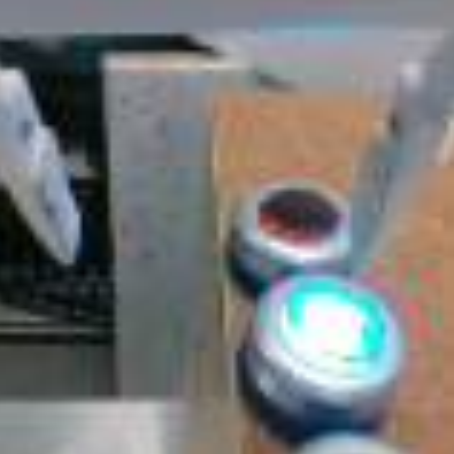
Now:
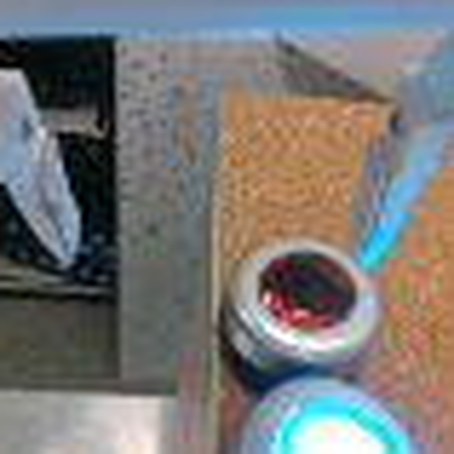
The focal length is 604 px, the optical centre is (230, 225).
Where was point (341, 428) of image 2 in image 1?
[334, 300]
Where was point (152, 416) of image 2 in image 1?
[161, 416]
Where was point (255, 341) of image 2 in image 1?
[260, 254]
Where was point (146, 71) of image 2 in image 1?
[135, 106]
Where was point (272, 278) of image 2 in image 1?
[271, 209]
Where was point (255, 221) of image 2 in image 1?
[251, 184]
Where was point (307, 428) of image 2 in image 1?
[307, 301]
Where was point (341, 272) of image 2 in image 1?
[326, 203]
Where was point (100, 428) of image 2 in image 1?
[112, 430]
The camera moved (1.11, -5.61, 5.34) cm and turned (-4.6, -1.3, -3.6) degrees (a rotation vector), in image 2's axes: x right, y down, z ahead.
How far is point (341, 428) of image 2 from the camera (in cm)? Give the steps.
In image 1: (334, 300)
Lens distortion: small
Without the rotation = (334, 300) rotated by (4.6, 1.3, 3.6) degrees = (344, 258)
Parallax in y = 258 − 428 = -170 px
Pixels from centre = 258 − 225 = 33 px
Depth = (focal length × move down − pixels from centre × move ahead) ÷ parallax = (604 × (-5.61) − 33 × 5.34) ÷ (-170) = (-3388.44 − 176.22) ÷ (-170) = -3564.66 ÷ (-170) = 21.0 cm
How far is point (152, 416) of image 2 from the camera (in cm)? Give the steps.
In image 1: (161, 416)
Lens distortion: small
Without the rotation = (161, 416) rotated by (4.6, 1.3, 3.6) degrees = (166, 359)
Parallax in y = 359 − 416 = -57 px
Pixels from centre = 359 − 225 = 134 px
Depth = (focal length × move down − pixels from centre × move ahead) ÷ parallax = (604 × (-5.61) − 134 × 5.34) ÷ (-57) = (-3388.44 − 715.56) ÷ (-57) = -4104 ÷ (-57) = 72.0 cm
